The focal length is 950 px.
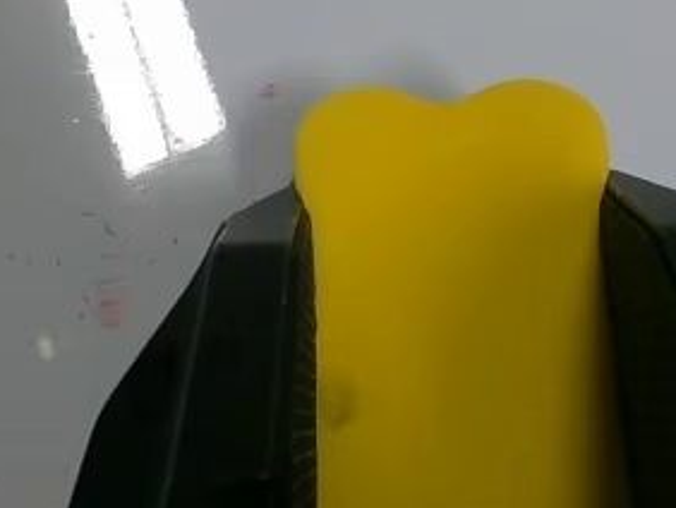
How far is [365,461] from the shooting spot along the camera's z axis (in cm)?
8.2

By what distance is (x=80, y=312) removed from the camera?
0.114 meters

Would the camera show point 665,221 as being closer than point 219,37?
Yes

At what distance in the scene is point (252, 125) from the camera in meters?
0.122

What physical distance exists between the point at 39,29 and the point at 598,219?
76 millimetres

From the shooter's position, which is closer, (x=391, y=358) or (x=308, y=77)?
(x=391, y=358)

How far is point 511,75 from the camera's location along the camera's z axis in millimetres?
123

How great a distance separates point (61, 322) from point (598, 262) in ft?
0.205

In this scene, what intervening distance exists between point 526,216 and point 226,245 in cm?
2.8

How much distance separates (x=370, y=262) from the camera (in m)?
0.088

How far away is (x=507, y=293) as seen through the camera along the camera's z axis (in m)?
0.087

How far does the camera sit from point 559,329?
86mm

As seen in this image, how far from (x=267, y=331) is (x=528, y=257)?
0.028 meters

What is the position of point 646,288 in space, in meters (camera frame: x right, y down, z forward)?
(0.025, 0.003, 0.078)

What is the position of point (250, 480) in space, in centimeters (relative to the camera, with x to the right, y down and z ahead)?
(-0.6, 1.4, 6.3)

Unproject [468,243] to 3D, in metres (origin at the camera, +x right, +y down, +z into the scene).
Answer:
(0.012, -0.001, 0.088)

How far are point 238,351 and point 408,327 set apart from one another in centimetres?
2.0

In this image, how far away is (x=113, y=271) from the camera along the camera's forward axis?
0.115 meters

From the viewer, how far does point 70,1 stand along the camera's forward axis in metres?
0.123

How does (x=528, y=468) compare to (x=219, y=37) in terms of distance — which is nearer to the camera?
(x=528, y=468)
